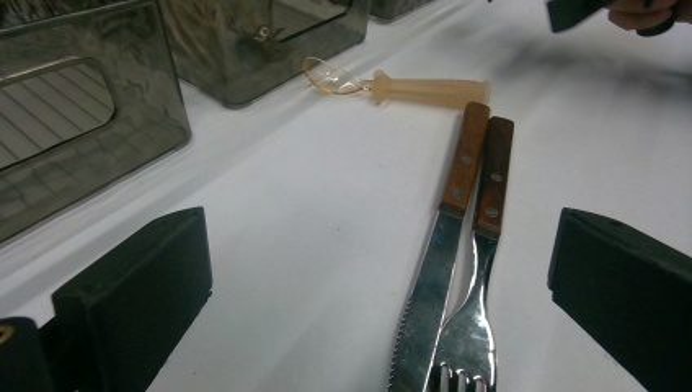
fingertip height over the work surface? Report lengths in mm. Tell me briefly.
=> The tool tip's height over the work surface is 49 mm.
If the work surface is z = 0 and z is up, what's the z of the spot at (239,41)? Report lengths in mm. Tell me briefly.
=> Relative to the work surface, the height of the spot at (239,41) is 42 mm.
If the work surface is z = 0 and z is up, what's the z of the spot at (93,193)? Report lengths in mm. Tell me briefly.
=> Relative to the work surface, the height of the spot at (93,193) is 0 mm.
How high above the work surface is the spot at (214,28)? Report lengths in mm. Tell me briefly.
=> The spot at (214,28) is 50 mm above the work surface.
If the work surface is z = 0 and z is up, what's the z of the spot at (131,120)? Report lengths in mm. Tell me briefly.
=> Relative to the work surface, the height of the spot at (131,120) is 30 mm.
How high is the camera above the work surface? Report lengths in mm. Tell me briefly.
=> The lens's height over the work surface is 137 mm.
